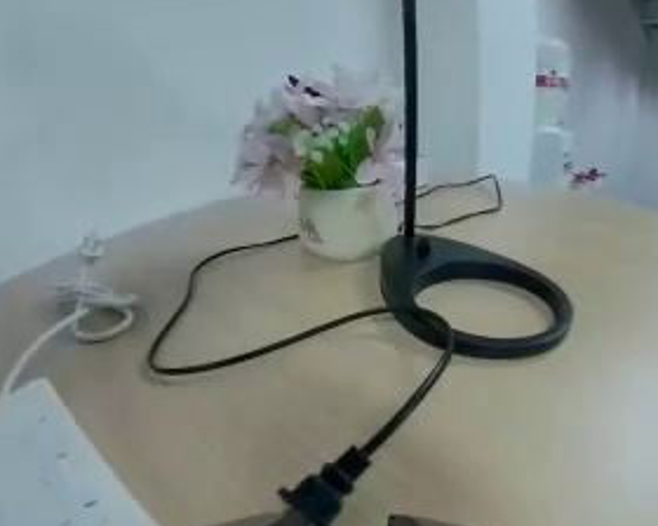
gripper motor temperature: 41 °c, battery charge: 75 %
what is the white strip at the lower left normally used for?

it looks like a power strip, which is used to plug in several electrical devices at once.

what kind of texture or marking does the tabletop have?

it looks smooth and plain, with a pale wood-like finish.

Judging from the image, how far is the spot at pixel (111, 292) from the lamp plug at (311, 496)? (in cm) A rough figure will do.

~32 centimeters

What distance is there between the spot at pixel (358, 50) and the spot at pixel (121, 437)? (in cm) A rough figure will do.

~117 centimeters

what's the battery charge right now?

the battery charge is 75 %.

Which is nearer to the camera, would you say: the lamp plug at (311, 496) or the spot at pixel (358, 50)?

the lamp plug at (311, 496)

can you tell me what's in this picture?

a pale round-edged table holds a potted bunch of pink flowers, a black stand with a ring-shaped base, a black cord with a plug, and a white cable next to what looks like a power strip.

